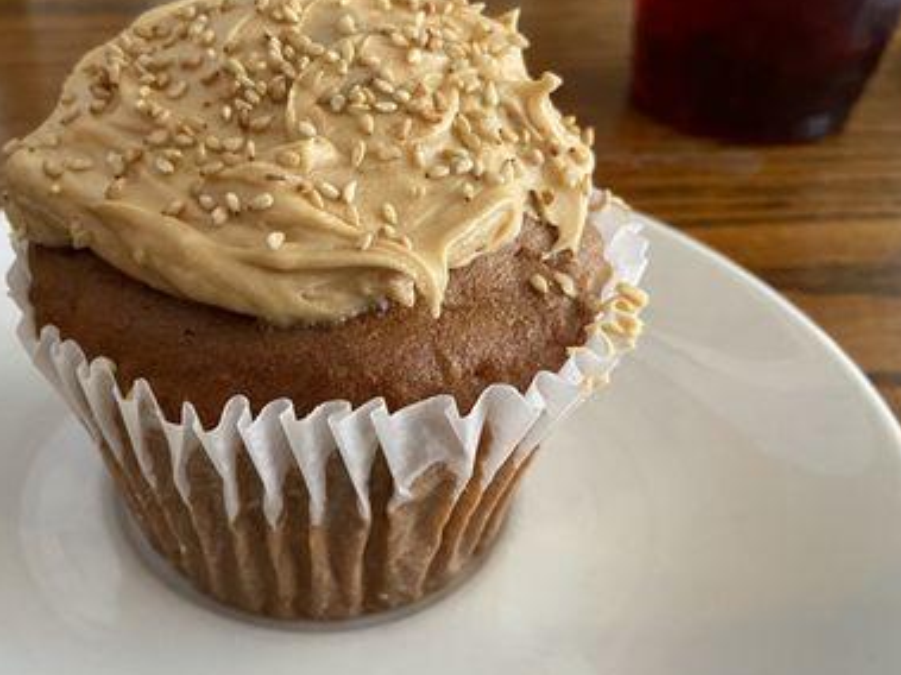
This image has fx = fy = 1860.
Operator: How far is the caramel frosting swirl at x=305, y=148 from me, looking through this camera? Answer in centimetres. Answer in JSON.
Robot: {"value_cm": 23.0}
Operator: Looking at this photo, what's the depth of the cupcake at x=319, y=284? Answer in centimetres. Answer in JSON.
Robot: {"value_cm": 22.5}
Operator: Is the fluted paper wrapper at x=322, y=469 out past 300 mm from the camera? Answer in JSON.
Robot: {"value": false}
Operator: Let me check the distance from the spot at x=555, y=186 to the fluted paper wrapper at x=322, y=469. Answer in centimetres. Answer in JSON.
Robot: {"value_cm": 4.7}
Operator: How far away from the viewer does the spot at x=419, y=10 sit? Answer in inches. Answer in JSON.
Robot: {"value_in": 10.0}
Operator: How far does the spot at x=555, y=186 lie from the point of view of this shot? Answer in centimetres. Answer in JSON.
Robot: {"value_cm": 24.0}
